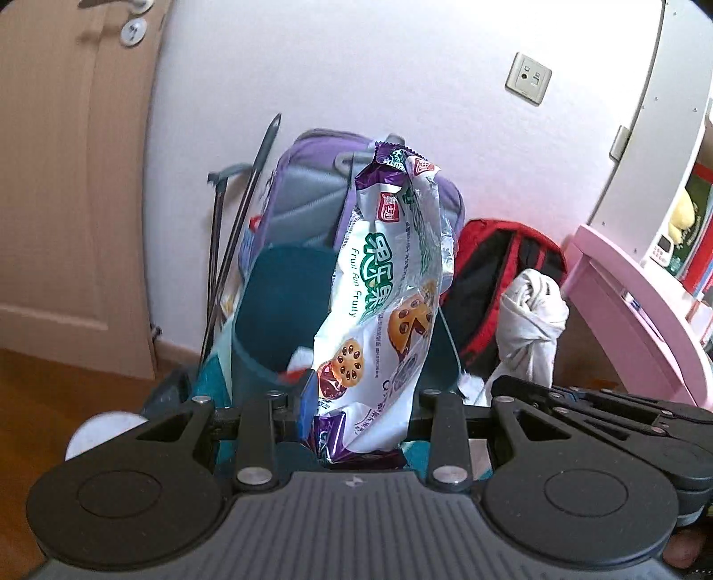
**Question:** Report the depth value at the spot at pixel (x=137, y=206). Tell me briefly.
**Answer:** The depth of the spot at pixel (x=137, y=206) is 56.4 centimeters.

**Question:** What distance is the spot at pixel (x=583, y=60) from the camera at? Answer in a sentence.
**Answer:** The spot at pixel (x=583, y=60) lies at roughly 42.2 centimeters from the camera.

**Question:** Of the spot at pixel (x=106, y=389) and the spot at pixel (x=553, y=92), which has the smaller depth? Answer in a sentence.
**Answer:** From the camera's viewpoint, the closer of the spot at pixel (x=106, y=389) and the spot at pixel (x=553, y=92) is the spot at pixel (x=553, y=92).

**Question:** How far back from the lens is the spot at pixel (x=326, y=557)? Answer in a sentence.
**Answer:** The range from the camera to the spot at pixel (x=326, y=557) is 4.0 centimeters.

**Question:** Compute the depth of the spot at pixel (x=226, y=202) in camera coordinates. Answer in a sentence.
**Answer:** In camera coordinates, the spot at pixel (x=226, y=202) has a depth of 63.6 centimeters.

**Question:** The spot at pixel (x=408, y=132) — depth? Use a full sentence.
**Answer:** The distance between the camera and the spot at pixel (x=408, y=132) comes out to 56.7 centimeters.

